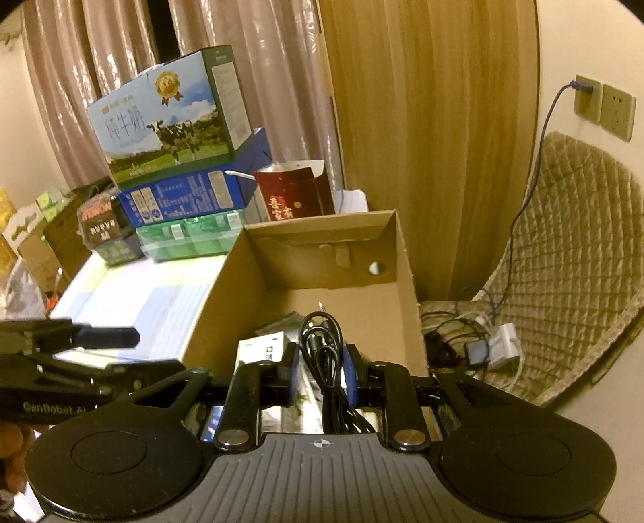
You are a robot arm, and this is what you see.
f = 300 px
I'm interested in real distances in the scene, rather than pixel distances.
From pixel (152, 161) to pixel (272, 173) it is 0.23 m.
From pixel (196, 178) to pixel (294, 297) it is 0.27 m.
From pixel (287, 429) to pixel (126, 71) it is 1.76 m.
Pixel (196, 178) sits 0.48 m from the camera.
